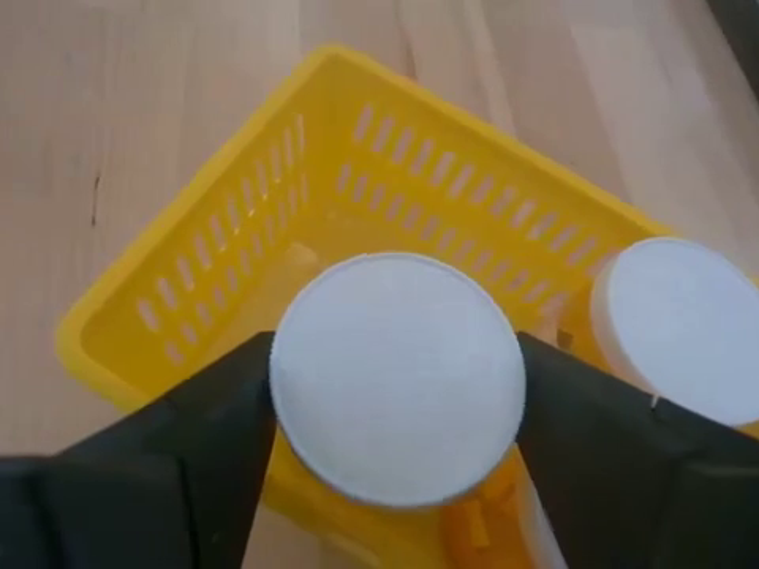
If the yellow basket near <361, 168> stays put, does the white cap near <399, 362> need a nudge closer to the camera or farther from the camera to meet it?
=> farther
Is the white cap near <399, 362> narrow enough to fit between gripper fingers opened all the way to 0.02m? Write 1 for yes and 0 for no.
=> 0
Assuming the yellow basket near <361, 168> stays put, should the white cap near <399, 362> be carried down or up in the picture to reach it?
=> up
